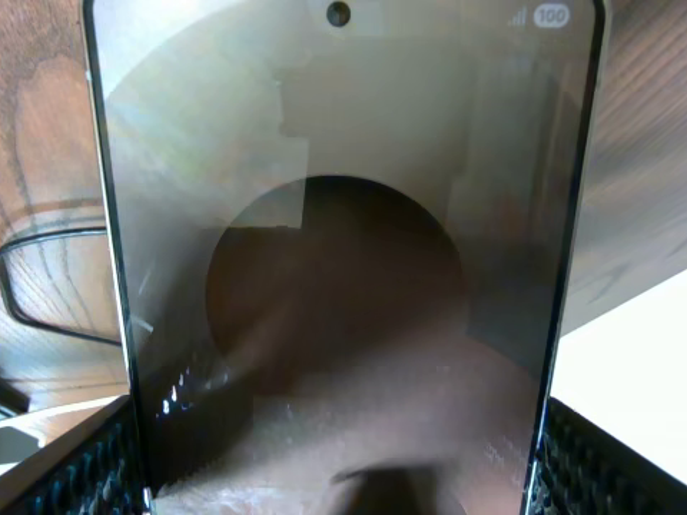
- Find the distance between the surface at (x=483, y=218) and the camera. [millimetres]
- I'd estimate 78 mm.
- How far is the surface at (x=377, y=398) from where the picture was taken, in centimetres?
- Roughly 9 cm.
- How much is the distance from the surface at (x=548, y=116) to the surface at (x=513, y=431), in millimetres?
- Somewhere around 57 mm.
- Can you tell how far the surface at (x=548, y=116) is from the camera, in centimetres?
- The surface at (x=548, y=116) sits about 7 cm away.
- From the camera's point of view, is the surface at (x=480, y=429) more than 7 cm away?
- yes
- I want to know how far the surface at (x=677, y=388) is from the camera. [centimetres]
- Approximately 53 cm.
